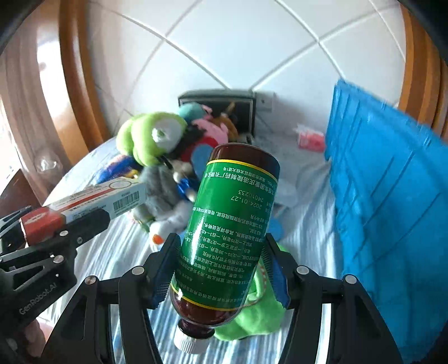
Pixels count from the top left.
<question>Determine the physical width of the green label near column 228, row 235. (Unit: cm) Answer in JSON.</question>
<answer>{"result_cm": 4.8}</answer>
